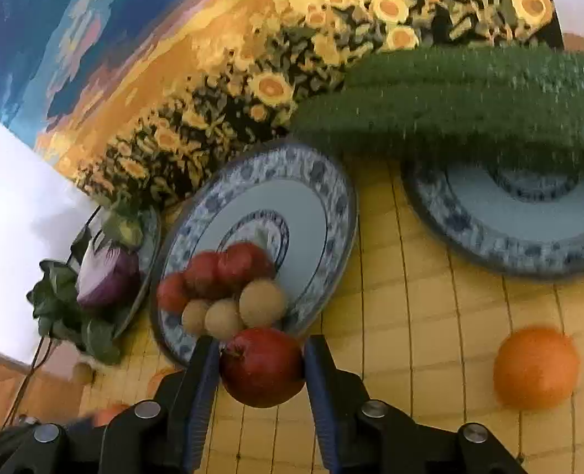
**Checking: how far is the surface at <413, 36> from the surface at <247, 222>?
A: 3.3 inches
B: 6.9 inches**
B

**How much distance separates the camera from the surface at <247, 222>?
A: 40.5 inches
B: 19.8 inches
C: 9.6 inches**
C

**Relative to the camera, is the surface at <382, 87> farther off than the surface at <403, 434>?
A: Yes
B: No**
A

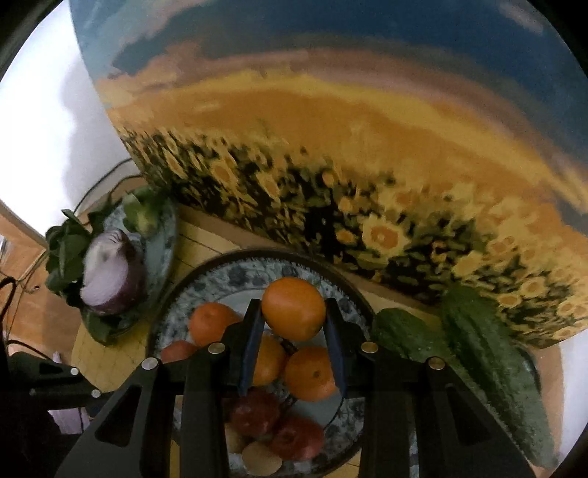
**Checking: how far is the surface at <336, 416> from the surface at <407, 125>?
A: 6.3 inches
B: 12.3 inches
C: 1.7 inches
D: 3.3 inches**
A

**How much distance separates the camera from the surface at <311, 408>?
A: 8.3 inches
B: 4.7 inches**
B

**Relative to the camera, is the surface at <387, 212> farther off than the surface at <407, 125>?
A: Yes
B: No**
A

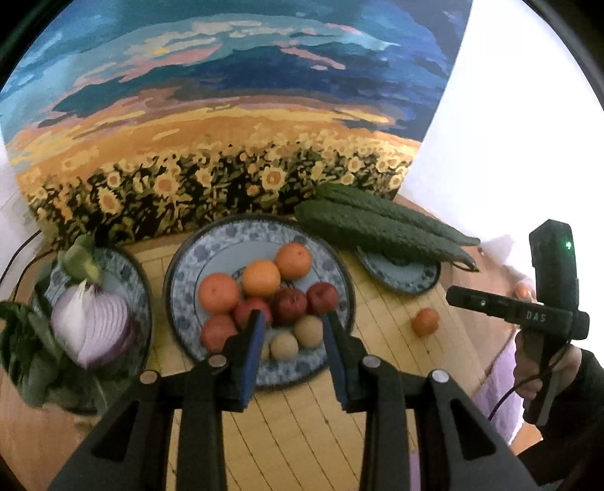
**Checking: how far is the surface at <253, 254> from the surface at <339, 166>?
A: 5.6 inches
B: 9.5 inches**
A

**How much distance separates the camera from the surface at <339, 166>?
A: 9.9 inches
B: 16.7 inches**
A

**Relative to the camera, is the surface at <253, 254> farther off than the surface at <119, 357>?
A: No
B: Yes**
B

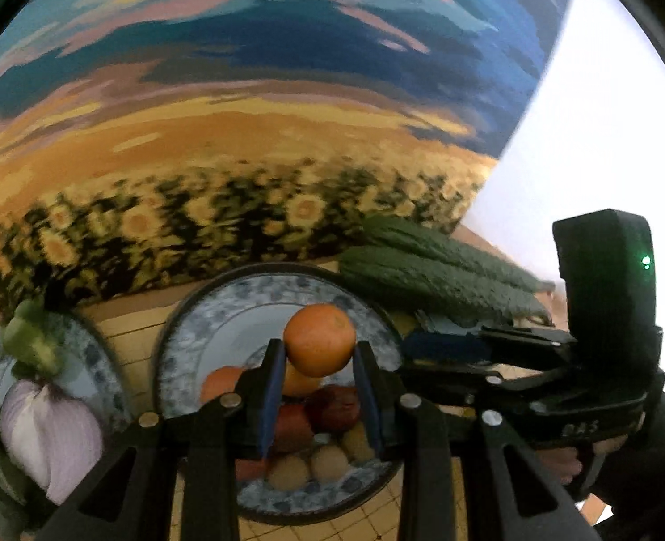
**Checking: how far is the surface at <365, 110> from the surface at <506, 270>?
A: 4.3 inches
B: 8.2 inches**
B

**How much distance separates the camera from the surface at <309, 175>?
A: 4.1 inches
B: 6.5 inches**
B

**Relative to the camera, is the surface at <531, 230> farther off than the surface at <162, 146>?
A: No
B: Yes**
B

